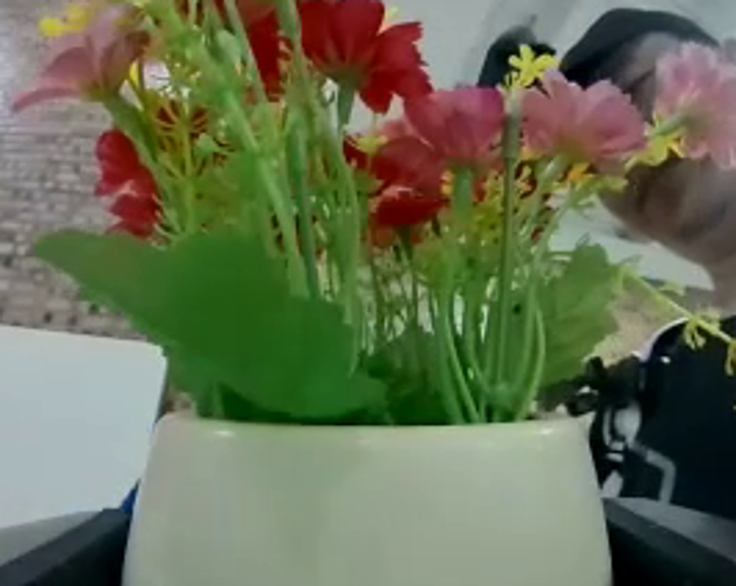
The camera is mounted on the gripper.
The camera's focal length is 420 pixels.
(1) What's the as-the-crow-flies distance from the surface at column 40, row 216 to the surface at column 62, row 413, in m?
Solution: 0.984 metres
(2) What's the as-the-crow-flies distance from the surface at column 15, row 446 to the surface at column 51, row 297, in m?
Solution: 0.648 metres
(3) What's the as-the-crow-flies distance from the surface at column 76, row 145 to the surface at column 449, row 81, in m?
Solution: 1.856 metres
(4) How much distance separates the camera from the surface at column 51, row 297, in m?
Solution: 1.509 metres
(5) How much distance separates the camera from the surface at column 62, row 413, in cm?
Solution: 125.3 centimetres
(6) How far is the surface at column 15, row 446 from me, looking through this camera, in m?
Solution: 1.131 metres
